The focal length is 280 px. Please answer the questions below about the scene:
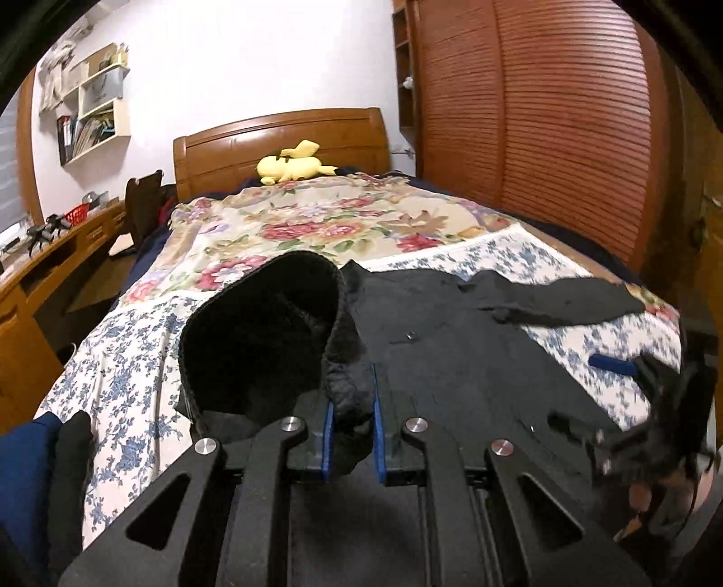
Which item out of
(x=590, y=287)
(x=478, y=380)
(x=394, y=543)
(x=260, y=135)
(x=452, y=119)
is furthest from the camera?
(x=260, y=135)

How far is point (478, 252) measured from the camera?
0.650 metres

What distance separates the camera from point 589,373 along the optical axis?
0.313 metres

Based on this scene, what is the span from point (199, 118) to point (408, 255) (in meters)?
1.635

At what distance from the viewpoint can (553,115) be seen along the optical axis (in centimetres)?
59.4

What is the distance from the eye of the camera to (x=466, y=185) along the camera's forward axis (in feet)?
3.837

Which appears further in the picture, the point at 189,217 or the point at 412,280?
the point at 189,217

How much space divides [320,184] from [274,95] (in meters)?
0.774

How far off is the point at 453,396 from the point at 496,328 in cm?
16.7

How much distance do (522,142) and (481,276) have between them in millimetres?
713

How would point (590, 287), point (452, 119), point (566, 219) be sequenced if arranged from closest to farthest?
point (590, 287) → point (566, 219) → point (452, 119)

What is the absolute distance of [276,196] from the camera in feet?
4.115

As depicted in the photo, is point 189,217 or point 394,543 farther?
point 189,217

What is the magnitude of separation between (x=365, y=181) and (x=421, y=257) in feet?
3.093

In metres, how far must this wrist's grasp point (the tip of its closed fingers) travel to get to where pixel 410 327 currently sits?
0.314

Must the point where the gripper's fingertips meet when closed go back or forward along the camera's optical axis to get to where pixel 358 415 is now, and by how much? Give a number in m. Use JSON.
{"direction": "back", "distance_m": 0.035}

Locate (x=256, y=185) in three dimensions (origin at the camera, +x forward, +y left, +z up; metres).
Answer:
(1.357, 0.543, 0.654)

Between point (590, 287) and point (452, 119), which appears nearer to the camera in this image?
point (590, 287)

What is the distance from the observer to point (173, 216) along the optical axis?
1131mm

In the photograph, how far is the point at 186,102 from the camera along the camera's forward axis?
115.8 cm

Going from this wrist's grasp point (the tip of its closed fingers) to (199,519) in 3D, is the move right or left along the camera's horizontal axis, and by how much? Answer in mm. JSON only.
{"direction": "left", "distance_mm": 35}

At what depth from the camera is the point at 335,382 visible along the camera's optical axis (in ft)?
0.323

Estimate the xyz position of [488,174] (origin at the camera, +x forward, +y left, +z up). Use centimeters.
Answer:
(100.9, -56.4, 56.1)

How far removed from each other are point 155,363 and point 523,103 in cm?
131.1

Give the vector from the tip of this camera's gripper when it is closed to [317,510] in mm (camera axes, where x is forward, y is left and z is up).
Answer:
(78, 36, -156)

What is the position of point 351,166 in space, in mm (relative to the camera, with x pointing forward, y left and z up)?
(1610, 32, 871)

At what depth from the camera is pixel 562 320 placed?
0.413 metres
